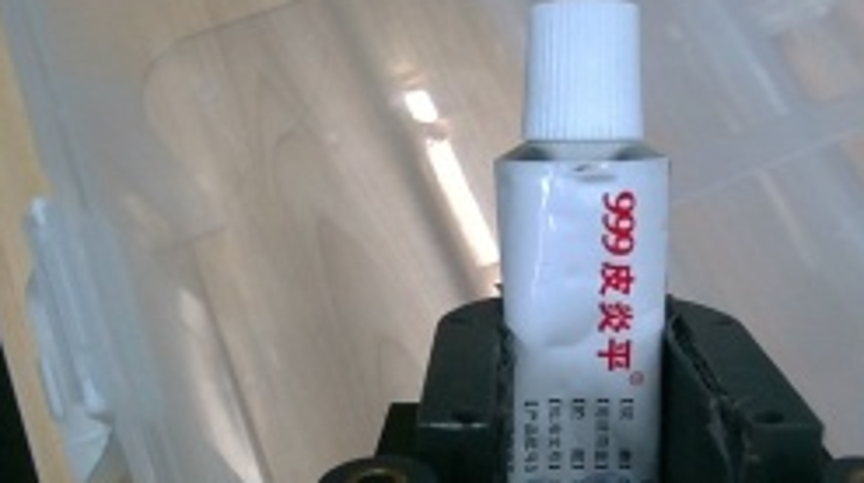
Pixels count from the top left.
Relative to the camera, the white ribbed cap sits at a depth of nine centimetres.
